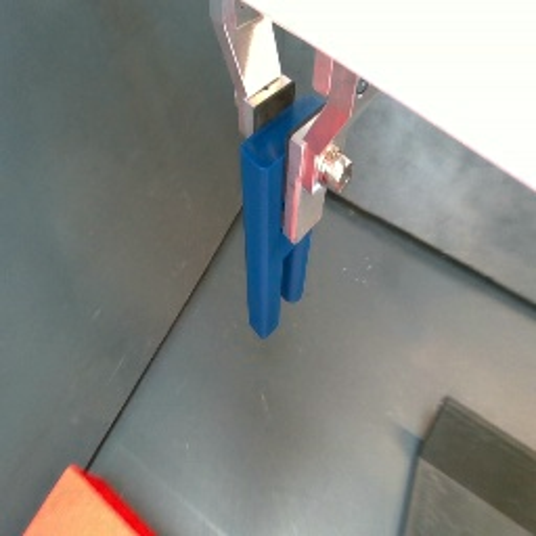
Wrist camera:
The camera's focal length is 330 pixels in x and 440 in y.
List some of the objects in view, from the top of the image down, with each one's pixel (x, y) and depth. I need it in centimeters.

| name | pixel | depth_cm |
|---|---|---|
| dark gray block | [474, 478] | 23.0 |
| red block | [80, 503] | 18.2 |

